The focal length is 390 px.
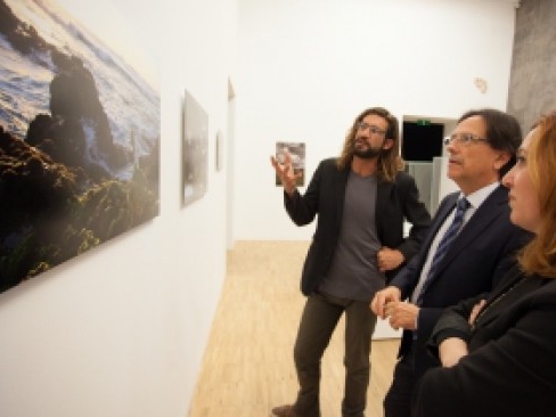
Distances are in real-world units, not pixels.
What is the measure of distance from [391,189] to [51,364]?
1810 mm

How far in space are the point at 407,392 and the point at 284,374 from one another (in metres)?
1.59

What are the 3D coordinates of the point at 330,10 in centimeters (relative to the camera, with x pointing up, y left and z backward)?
(420, -114, -813)

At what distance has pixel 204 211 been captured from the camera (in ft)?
10.5

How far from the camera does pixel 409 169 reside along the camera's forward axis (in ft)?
25.4

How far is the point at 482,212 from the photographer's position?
1.46m

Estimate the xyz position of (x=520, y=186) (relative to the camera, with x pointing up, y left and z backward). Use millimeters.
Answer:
(58, -627, -952)

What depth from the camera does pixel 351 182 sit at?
2.28m

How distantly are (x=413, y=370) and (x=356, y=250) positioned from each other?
0.77 meters

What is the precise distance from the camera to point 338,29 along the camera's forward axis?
26.8 feet

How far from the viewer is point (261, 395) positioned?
281 centimetres

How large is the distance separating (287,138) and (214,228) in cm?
483

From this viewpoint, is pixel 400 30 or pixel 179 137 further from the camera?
pixel 400 30

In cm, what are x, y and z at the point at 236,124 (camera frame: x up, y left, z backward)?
(177, 86, -823)

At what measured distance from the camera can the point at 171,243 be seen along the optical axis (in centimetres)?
200

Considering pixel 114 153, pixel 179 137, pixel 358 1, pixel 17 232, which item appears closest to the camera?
pixel 17 232

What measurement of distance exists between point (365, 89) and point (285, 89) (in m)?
1.76

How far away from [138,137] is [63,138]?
494mm

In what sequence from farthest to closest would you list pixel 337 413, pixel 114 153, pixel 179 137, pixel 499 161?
pixel 337 413 > pixel 179 137 > pixel 499 161 > pixel 114 153

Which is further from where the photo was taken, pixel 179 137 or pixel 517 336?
pixel 179 137

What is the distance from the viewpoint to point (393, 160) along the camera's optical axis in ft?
7.36

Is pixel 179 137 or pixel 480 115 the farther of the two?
pixel 179 137

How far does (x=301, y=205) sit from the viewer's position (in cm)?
240
